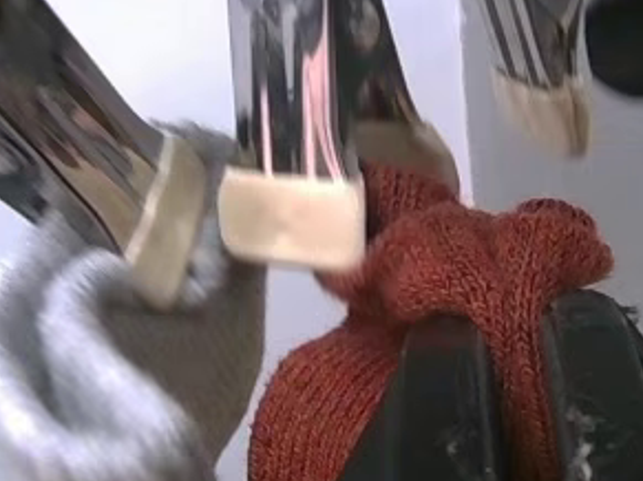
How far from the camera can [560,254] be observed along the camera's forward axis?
94mm

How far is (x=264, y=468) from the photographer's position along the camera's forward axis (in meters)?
0.102

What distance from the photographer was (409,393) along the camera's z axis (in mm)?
79

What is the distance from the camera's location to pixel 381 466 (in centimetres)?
7.3

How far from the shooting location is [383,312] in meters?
0.098

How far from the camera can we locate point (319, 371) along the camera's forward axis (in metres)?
0.101

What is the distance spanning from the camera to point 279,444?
0.101 metres

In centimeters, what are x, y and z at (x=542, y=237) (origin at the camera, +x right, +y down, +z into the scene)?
(2.5, 0.0, 9.5)

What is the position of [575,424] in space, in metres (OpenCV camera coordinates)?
(0.021, 0.015, 0.070)

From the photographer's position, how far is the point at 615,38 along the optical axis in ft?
0.244

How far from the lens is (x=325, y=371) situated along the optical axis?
101mm

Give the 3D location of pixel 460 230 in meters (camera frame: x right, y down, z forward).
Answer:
(0.016, -0.001, 0.097)

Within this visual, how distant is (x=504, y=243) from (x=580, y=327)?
0.016 m
